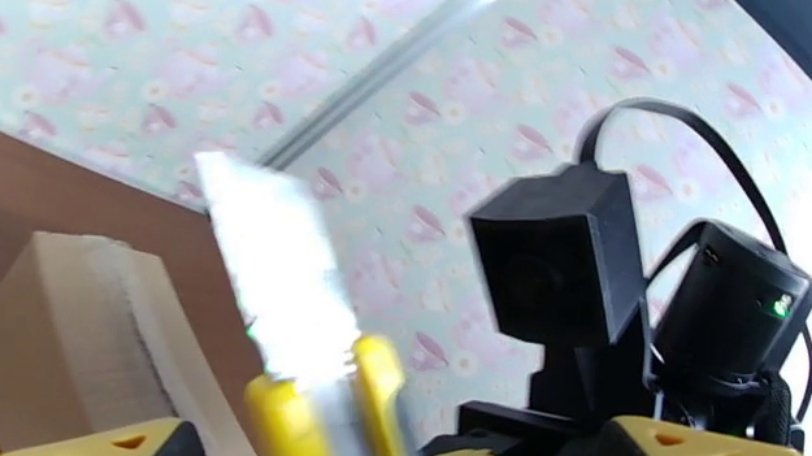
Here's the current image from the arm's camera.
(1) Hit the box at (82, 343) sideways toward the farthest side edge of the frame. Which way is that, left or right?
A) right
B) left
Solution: A
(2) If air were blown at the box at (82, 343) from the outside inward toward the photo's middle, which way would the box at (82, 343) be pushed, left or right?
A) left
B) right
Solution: B
